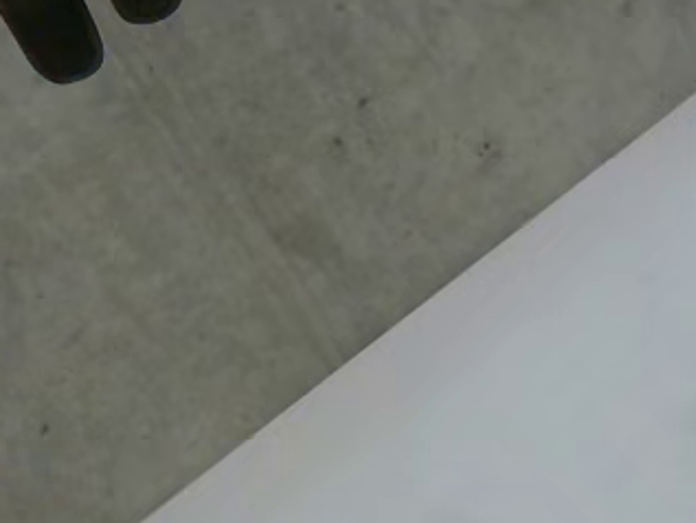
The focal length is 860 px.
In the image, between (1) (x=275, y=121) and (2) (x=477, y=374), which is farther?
(1) (x=275, y=121)

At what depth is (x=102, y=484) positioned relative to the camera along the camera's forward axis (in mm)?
652

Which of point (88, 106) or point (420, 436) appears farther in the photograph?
point (88, 106)

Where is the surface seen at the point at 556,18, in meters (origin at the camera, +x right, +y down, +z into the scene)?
(0.189, -0.219, 0.771)

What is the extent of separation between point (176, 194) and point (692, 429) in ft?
1.445

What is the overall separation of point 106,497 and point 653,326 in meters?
0.425

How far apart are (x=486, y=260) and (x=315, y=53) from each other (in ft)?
0.733

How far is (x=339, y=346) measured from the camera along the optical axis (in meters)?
0.710

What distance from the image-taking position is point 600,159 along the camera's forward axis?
78.8 centimetres

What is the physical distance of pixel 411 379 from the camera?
1.907 ft

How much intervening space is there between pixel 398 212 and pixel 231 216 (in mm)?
141

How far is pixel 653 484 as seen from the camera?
0.324m

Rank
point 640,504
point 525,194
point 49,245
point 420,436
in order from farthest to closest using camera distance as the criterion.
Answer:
point 525,194, point 49,245, point 420,436, point 640,504

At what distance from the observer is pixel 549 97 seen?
771mm

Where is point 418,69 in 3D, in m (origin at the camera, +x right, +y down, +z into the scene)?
(0.060, -0.163, 0.729)

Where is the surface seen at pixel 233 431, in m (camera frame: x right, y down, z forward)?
(-0.089, 0.134, 0.682)

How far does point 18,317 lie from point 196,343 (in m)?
0.129

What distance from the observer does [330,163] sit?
706 millimetres

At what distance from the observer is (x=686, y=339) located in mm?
405

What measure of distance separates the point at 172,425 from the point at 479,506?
1.124 ft

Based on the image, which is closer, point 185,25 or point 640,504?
point 640,504

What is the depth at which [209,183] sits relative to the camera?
676 millimetres

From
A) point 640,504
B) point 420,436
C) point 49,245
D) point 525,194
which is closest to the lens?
point 640,504
